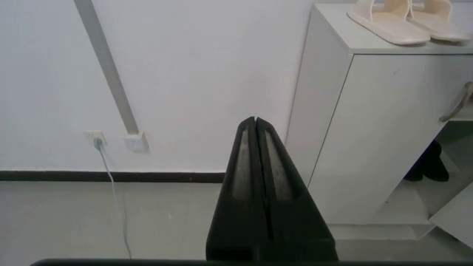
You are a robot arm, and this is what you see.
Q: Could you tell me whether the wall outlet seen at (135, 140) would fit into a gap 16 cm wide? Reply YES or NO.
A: YES
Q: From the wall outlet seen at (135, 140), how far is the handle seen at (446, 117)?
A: 75.3 cm
